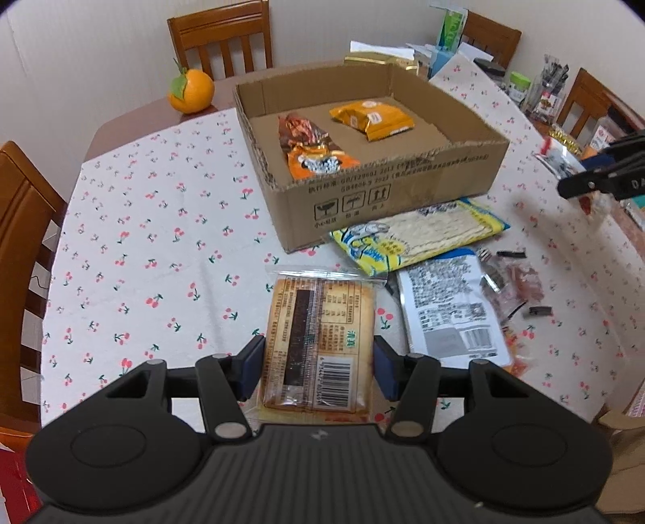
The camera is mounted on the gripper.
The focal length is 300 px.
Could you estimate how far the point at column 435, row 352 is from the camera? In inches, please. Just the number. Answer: 7.3
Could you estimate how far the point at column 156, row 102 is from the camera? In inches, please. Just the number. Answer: 19.4
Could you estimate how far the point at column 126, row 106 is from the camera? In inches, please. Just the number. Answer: 36.9
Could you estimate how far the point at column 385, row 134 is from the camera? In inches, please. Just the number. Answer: 13.2
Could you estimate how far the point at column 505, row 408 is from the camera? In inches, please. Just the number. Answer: 2.4
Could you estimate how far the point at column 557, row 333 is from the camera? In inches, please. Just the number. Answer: 8.6
